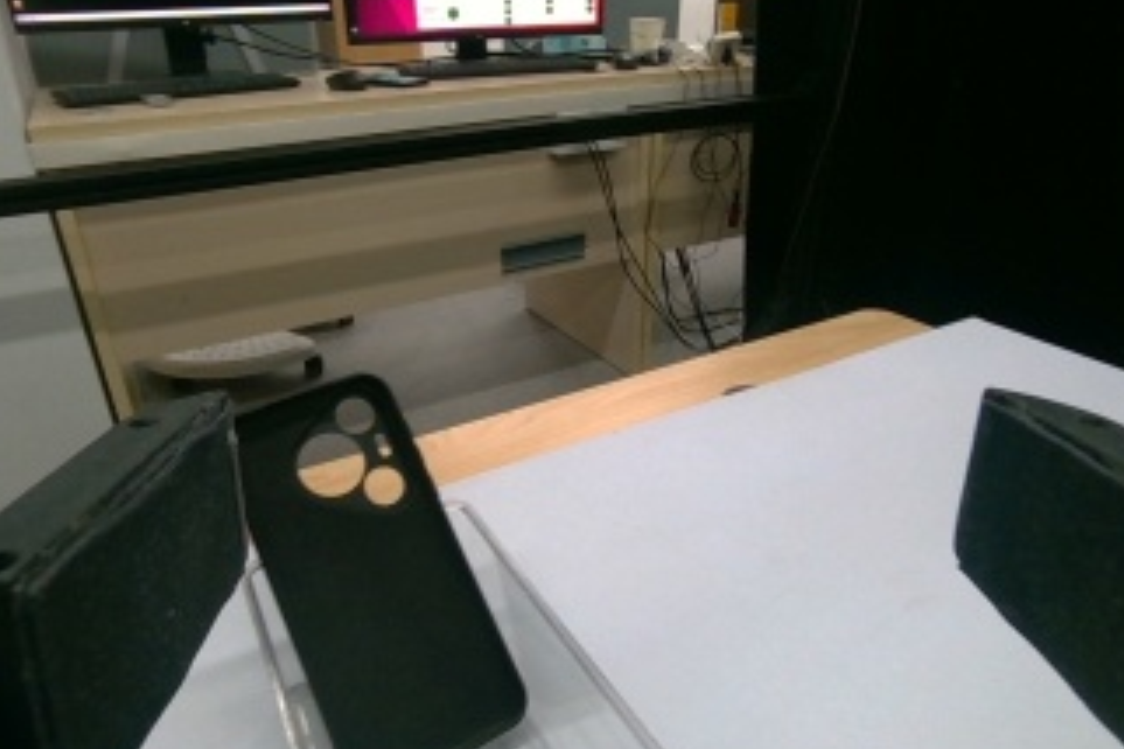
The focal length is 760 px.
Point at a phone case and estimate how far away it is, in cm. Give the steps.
Position in the image: (376, 614)
Endpoints: (281, 618), (461, 549)
Apparent size = √((461 - 281)² + (618 - 549)²) = 193 px
Physical size ≈ 7.9 cm
Distance = focal length · physical size / apparent size = 760 · 7.9 / 193 = 31.1 cm
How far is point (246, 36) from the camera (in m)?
1.914
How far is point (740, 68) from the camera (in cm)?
175.9
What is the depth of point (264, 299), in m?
1.469
